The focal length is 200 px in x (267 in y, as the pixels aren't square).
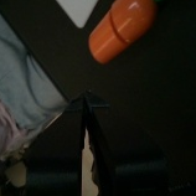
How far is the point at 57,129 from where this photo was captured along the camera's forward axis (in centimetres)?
9.2

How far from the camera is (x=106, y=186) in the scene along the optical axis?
10.9 centimetres

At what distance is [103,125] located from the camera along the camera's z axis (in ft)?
0.32

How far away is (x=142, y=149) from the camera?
79 mm

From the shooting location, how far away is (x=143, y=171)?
0.07 meters

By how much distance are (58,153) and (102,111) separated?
4.0cm

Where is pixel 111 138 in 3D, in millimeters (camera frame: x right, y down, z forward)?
(5, 13, 87)

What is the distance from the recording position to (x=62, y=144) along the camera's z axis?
0.08 m

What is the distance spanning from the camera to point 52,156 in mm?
74

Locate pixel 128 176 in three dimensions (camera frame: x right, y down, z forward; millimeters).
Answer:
(11, 21, 74)

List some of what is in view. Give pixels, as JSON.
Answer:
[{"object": "stubby orange carrot", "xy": [122, 23]}]

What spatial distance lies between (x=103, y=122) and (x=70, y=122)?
0.02 meters

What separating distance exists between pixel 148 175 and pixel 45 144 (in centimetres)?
4.1

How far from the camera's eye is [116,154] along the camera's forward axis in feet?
0.25
